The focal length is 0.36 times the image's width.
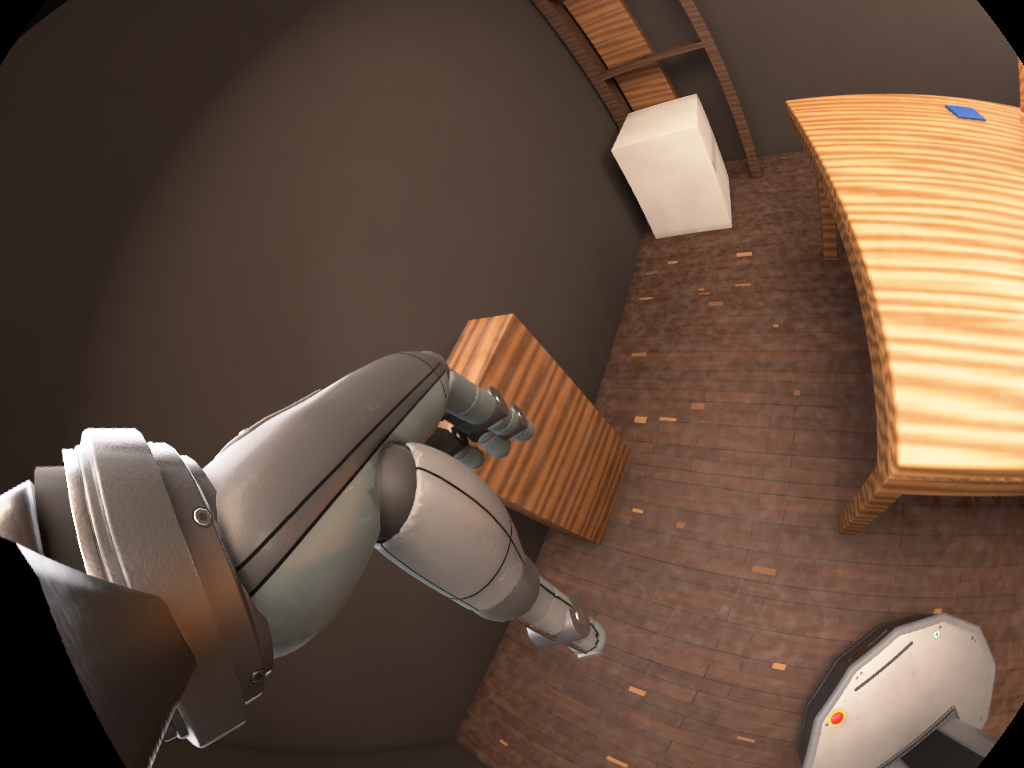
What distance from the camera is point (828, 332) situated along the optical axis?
42.83 inches

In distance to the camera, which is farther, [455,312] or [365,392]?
[455,312]

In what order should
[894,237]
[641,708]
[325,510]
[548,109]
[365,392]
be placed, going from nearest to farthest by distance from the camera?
[325,510]
[365,392]
[894,237]
[641,708]
[548,109]

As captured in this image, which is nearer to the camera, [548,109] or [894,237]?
[894,237]

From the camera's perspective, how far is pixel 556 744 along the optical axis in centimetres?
84.8

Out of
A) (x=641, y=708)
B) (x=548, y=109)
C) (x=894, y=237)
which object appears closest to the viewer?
(x=894, y=237)

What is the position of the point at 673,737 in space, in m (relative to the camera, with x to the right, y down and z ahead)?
(0.514, 1.126, 0.679)

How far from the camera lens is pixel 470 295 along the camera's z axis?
110.7cm

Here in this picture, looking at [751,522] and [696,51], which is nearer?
[751,522]

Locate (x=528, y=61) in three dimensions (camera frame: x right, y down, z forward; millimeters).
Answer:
(81, -1581, 1287)

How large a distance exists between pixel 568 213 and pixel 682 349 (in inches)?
31.58

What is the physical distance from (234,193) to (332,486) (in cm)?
90.0

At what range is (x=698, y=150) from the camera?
140.4 centimetres

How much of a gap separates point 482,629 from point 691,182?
2.33 metres

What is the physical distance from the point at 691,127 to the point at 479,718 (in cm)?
284.7

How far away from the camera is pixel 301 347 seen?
2.417ft

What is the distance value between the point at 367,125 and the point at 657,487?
1.55 m

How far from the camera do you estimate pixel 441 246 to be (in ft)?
3.34

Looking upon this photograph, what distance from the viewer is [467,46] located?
1.02 m

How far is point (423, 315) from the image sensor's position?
3.230 feet

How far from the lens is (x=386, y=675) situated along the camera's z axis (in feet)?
2.81

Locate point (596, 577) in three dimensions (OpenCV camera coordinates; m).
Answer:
(0.315, 0.722, 1.201)

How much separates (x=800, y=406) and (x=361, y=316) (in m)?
1.48
